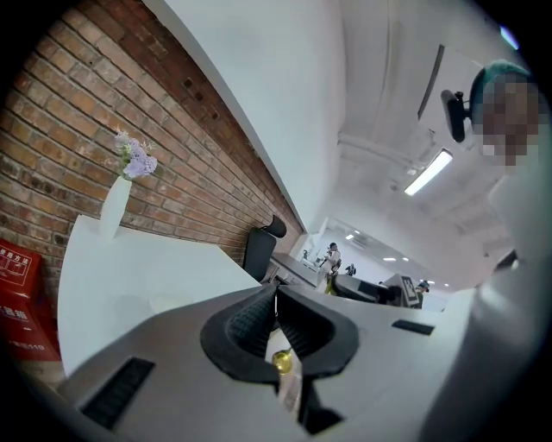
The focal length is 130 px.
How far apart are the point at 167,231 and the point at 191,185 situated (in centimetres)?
27.3

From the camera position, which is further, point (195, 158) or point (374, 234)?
point (374, 234)

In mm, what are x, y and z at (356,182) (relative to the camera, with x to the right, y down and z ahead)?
(2137, -1033, 3075)

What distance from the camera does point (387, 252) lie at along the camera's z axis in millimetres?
3913

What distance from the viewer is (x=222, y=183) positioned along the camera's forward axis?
2.398 feet

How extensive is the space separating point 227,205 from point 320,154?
1.268m

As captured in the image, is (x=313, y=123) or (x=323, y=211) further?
(x=323, y=211)

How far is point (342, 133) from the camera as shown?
1692 mm

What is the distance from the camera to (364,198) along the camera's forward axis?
3147mm

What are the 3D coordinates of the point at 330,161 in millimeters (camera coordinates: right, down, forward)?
(930, -1016, 2018)

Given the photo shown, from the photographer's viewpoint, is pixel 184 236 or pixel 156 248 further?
pixel 184 236

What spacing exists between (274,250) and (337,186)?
2650 mm

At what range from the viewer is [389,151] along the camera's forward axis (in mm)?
1415

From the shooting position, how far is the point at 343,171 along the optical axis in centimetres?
299.7

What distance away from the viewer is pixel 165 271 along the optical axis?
36.5cm

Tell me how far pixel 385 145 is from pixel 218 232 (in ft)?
9.114

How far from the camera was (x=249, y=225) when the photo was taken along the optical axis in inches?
46.76
